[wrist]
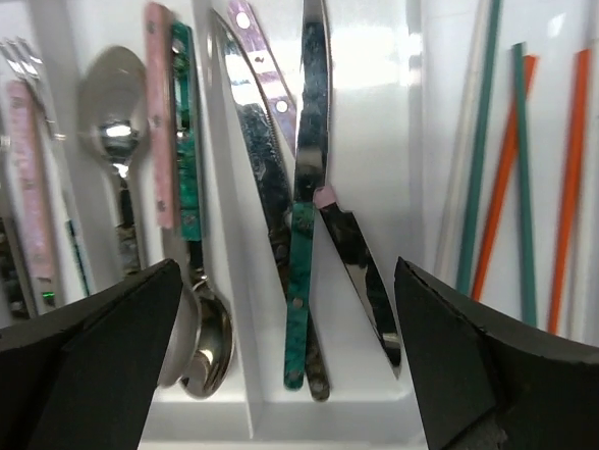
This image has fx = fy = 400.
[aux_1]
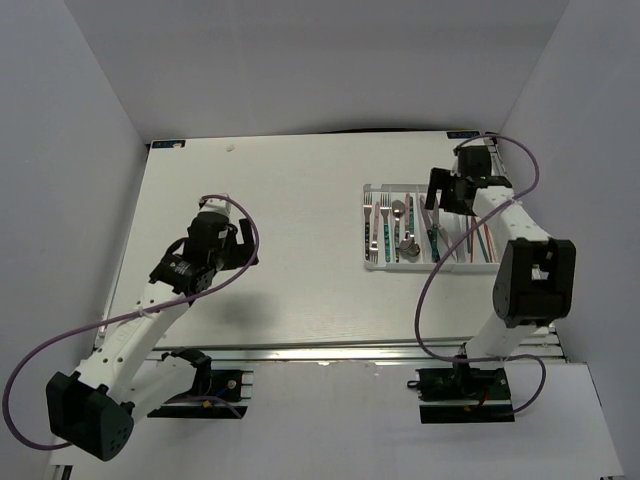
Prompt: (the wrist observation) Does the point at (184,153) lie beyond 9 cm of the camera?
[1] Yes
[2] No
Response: 1

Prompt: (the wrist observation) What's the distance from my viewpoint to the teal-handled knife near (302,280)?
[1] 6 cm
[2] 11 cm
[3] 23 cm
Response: 3

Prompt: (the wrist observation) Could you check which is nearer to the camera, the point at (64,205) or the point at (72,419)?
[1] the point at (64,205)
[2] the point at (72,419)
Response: 2

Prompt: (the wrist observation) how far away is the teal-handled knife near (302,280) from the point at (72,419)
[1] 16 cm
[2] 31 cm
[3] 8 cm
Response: 1

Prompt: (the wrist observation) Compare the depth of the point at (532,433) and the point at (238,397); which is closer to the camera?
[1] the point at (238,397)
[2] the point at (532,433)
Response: 2

